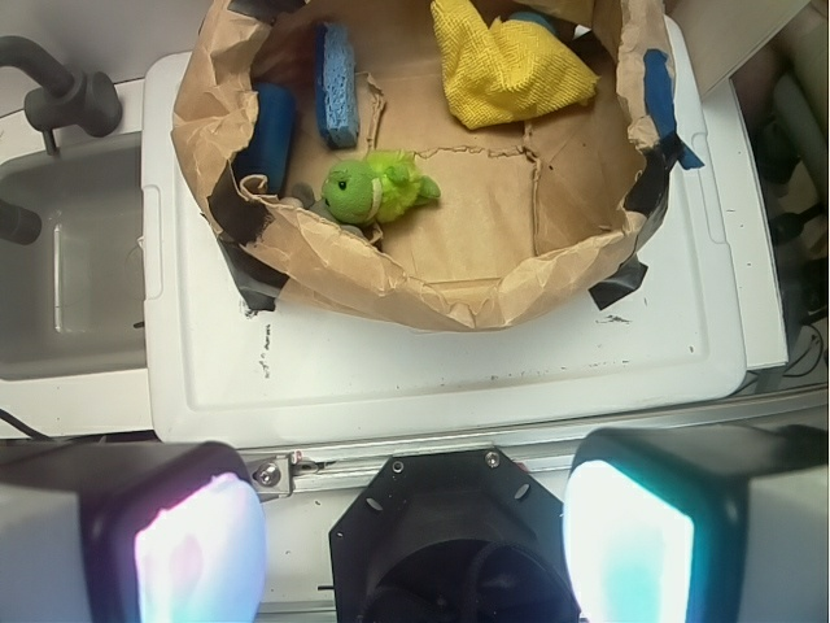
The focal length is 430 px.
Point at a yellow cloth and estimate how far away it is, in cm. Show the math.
Position in the image: (509, 72)
Opposite edges: (443, 66), (566, 46)
Size in pixels = √((566 - 443)² + (66 - 46)²) = 125 px
Actual size ≈ 7.9 cm
Depth = focal length · actual size / size in pixels = 430 · 7.9 / 125 = 27.2 cm
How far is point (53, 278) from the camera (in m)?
0.35
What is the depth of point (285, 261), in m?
0.18
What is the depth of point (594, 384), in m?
0.28
